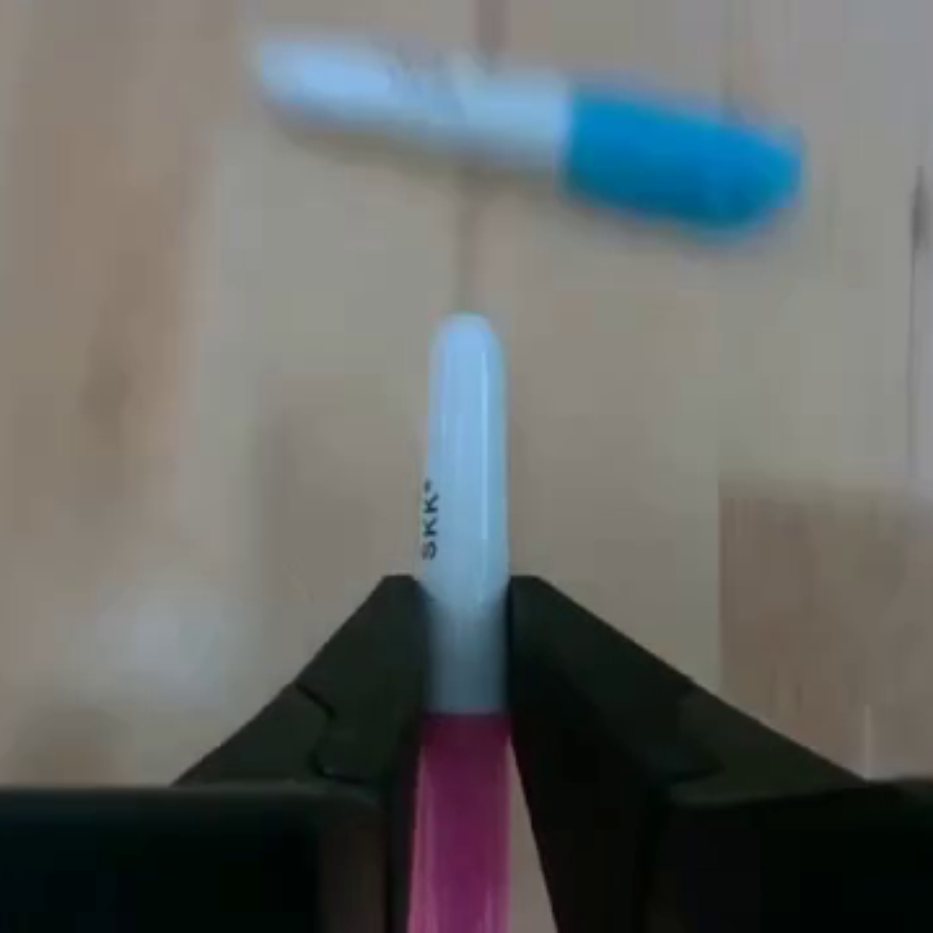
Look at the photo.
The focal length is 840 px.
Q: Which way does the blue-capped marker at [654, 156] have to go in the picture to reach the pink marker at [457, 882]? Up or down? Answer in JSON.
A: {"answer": "down"}
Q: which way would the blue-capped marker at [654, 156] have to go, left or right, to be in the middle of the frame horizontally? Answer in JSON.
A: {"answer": "left"}
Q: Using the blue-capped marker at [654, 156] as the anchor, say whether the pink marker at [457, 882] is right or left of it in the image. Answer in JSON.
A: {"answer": "left"}
